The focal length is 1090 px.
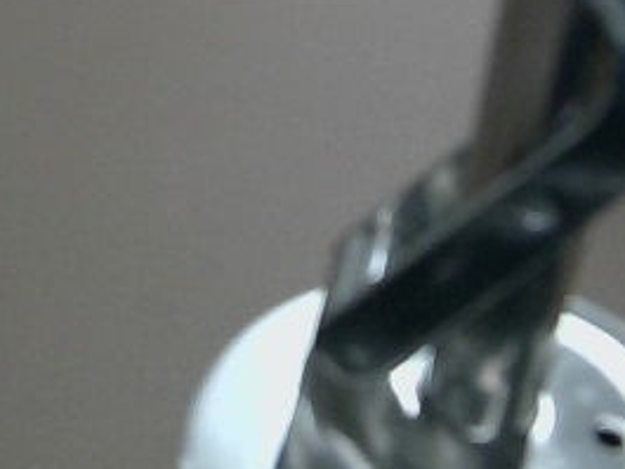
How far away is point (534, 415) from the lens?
0.16 m

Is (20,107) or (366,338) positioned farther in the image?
(20,107)

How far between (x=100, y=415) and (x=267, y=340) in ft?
0.39

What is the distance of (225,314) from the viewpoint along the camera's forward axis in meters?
0.34

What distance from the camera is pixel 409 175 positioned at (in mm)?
407

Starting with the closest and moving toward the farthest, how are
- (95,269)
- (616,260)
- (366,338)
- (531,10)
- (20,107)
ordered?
(531,10)
(366,338)
(95,269)
(616,260)
(20,107)

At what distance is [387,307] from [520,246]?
19 mm

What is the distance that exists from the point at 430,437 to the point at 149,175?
25.0 cm

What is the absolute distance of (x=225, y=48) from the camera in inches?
18.37

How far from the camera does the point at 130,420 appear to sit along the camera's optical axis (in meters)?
0.30

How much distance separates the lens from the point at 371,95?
44.7cm

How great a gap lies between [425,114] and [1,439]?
0.729 ft

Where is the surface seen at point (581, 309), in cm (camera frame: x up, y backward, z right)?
(-1.3, -19.7, 4.7)

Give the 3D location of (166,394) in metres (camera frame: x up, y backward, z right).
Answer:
(-0.045, -0.310, -0.041)

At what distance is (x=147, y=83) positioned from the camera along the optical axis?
43.8 centimetres

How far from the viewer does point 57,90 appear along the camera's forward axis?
42.6cm

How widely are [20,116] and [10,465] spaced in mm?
167

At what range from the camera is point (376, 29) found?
1.620 ft

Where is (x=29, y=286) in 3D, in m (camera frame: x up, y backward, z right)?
(-0.016, -0.337, -0.088)

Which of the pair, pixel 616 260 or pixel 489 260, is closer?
pixel 489 260

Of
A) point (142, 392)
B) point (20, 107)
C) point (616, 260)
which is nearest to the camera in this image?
point (142, 392)
